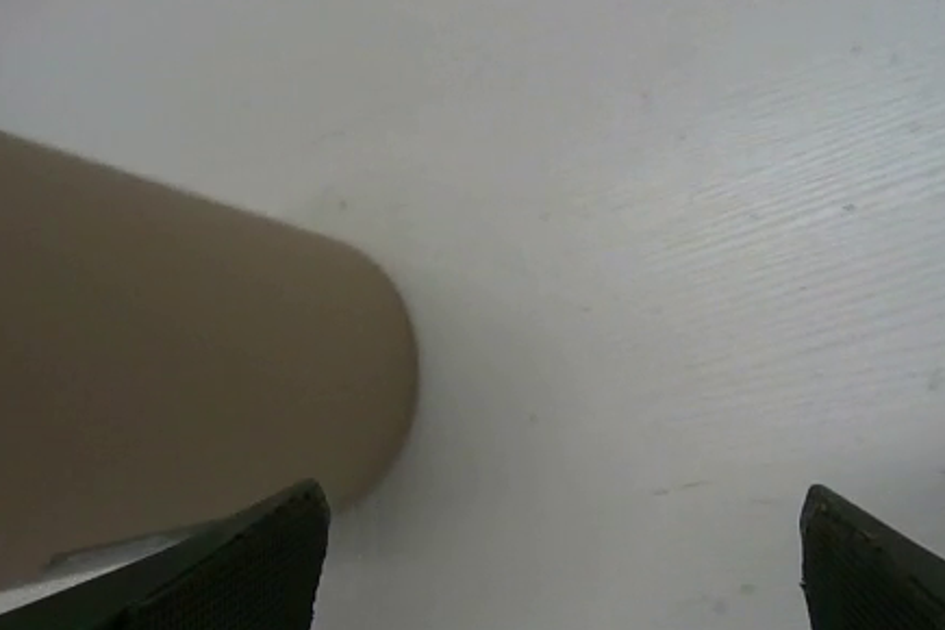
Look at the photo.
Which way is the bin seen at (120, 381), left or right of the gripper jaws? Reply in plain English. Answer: Left!
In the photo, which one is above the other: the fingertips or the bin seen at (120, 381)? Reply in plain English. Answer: In the photo, the bin seen at (120, 381) is above the fingertips.
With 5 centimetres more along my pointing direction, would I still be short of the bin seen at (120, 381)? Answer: yep
